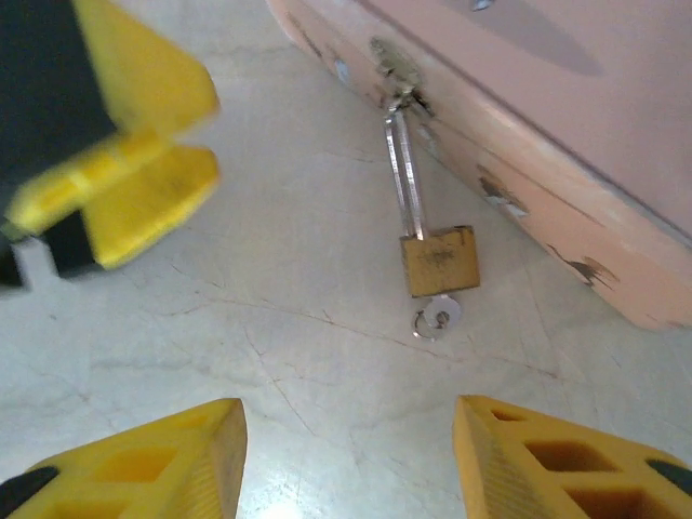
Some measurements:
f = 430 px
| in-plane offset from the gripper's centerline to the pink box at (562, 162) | right 53 mm and up 48 mm |
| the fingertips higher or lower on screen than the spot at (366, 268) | lower |
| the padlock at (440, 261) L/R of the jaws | right |
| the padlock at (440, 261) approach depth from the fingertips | 87 mm |
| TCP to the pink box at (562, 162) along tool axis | 37 mm |
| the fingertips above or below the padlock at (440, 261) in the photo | below |
